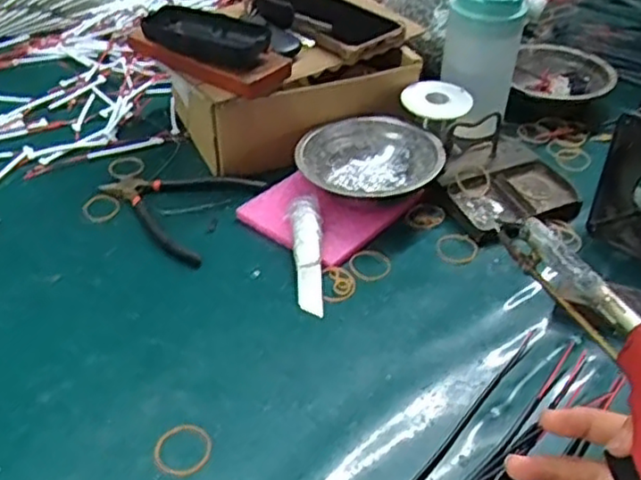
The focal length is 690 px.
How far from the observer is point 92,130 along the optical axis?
2.343ft

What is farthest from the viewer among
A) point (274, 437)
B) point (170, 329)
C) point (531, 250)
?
point (170, 329)

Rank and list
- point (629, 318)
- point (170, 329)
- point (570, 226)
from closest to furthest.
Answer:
point (629, 318) < point (170, 329) < point (570, 226)

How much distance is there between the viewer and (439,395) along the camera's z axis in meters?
0.46

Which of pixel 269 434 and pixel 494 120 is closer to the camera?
pixel 269 434

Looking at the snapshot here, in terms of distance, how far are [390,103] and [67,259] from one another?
320mm

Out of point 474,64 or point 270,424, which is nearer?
point 270,424

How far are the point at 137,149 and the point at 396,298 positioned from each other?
0.32 m

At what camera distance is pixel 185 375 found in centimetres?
46.8

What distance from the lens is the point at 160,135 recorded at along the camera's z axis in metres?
0.71

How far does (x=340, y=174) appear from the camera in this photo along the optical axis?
0.64 metres

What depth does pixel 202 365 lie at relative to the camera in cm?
47.7

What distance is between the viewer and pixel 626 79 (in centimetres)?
81.7

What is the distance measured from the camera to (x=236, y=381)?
469 mm

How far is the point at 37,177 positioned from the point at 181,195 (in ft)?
0.48

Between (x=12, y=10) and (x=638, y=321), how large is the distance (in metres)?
0.84

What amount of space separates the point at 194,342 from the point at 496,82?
1.328 feet

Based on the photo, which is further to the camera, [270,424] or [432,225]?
[432,225]

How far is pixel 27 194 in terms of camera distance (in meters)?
0.63

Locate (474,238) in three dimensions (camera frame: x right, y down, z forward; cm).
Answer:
(13.1, -0.1, 58.5)

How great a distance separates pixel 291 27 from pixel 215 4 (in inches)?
12.67

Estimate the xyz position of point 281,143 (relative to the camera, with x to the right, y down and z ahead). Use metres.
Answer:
(-0.036, -0.089, 0.632)

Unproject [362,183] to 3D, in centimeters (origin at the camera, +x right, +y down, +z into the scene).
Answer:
(3.9, -5.2, 62.5)
